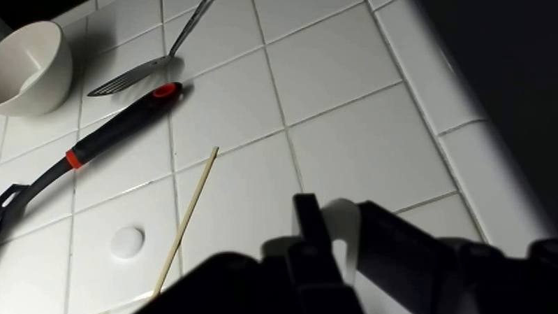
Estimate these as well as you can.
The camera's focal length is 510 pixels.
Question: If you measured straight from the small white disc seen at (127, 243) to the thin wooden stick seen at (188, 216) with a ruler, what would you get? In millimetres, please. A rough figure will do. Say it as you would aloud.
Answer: sixty-one millimetres

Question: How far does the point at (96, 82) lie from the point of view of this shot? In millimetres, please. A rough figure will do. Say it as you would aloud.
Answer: five hundred ninety millimetres

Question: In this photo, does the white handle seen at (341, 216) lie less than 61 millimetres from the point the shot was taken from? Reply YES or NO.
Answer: NO

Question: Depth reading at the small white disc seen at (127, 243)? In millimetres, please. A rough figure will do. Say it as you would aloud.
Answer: four hundred thirty-seven millimetres

